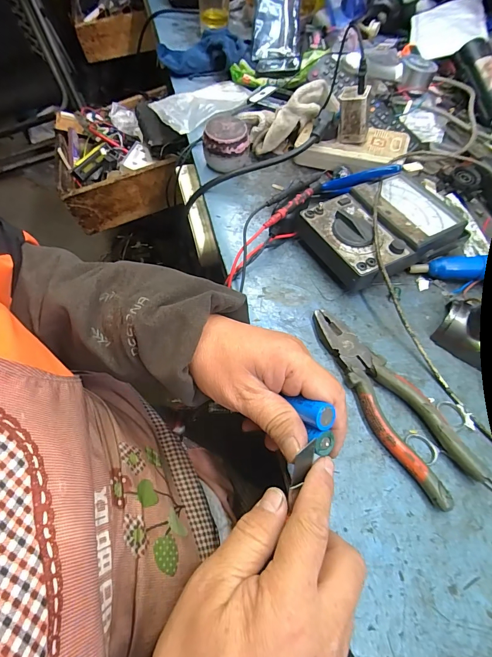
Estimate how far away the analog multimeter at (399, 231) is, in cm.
40.2
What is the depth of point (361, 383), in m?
0.307
